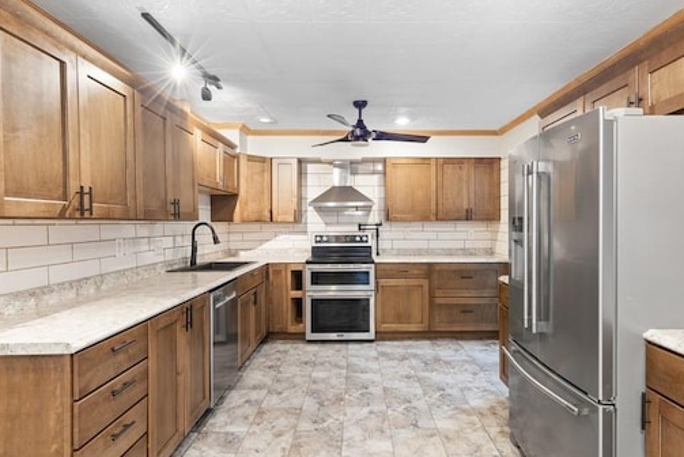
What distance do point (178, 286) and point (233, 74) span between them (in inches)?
63.4

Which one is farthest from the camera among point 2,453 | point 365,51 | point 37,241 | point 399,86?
point 399,86

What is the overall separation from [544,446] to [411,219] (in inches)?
124

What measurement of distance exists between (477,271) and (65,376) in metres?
3.87

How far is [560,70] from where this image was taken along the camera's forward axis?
287cm

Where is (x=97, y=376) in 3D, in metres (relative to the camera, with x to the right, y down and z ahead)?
(-0.92, 0.56, 1.59)

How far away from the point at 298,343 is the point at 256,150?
2.36 metres

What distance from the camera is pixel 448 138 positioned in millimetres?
4917

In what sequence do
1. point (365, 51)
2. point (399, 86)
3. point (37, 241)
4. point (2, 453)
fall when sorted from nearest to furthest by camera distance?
point (2, 453), point (37, 241), point (365, 51), point (399, 86)

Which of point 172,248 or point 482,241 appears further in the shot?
point 482,241

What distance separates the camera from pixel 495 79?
312cm

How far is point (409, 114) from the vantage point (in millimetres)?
4164

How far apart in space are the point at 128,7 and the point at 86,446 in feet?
6.71

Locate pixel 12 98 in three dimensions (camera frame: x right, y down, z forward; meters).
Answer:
(-1.21, -0.48, 1.56)

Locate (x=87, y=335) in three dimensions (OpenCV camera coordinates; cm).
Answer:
(-94, 40, 155)

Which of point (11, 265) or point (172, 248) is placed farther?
point (172, 248)

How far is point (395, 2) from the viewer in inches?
79.9

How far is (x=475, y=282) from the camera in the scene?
442 cm

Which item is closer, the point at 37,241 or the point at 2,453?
the point at 2,453

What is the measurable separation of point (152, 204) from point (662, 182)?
2.69 metres

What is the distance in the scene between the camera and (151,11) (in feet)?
7.15

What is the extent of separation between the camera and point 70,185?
186 cm

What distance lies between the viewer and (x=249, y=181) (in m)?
4.77
